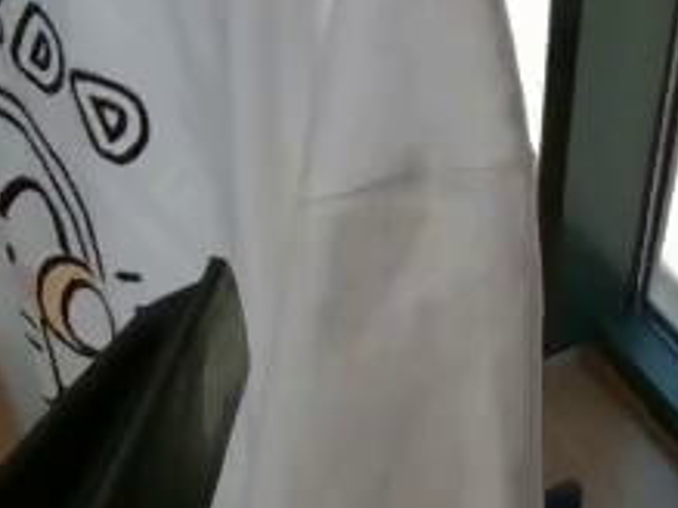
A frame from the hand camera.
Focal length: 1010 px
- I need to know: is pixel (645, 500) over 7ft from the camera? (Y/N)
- N
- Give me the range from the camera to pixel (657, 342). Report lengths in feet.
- roughly 5ft
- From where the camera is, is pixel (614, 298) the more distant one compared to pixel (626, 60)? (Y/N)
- Y
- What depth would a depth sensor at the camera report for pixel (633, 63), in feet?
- roughly 4ft
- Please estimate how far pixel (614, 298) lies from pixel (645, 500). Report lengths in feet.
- roughly 1ft
